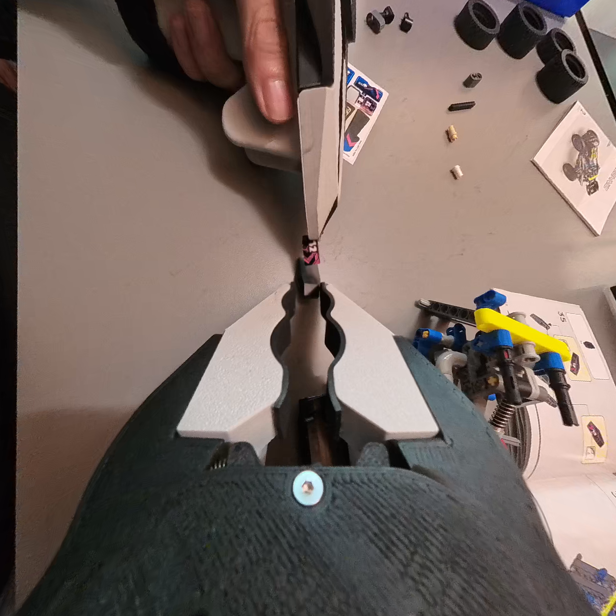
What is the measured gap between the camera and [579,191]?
0.267m

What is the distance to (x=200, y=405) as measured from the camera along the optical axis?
6.9 cm

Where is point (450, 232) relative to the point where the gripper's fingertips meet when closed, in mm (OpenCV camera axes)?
(113, -45, 52)

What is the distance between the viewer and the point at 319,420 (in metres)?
0.140

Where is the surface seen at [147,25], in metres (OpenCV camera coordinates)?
(-0.084, -0.147, 0.135)

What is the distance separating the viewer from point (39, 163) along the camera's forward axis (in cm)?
12.9

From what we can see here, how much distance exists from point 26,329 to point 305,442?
139 mm

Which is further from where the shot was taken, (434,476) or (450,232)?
(450,232)

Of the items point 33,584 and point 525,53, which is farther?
point 525,53

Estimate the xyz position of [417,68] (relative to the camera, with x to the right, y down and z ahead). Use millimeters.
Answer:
(98, -214, 230)

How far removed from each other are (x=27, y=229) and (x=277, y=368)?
0.463ft

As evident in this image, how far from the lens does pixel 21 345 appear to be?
0.113 m

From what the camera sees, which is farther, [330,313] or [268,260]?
[268,260]

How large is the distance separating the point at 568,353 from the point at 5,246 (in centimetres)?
27.1

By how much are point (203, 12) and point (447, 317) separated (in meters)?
0.206

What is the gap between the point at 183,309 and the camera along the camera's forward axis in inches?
5.35

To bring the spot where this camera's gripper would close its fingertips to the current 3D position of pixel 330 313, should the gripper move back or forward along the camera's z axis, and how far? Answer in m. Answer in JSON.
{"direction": "back", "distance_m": 0.047}

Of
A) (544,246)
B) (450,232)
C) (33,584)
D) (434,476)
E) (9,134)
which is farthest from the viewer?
(544,246)

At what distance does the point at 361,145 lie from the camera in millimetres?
194

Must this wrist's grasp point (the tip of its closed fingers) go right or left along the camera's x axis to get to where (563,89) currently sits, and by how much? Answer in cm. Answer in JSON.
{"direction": "right", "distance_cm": 27.3}

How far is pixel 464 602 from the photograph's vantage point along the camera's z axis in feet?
0.123

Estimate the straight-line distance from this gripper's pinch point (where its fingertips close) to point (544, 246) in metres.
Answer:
0.235

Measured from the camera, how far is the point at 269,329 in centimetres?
9.6

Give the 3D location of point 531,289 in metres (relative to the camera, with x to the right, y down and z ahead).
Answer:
(0.189, -0.016, 0.219)

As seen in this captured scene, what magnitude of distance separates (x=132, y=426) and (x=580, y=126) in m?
0.472

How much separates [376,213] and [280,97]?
0.321 feet

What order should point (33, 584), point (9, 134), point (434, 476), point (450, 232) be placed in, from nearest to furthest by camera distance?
1. point (434, 476)
2. point (33, 584)
3. point (9, 134)
4. point (450, 232)
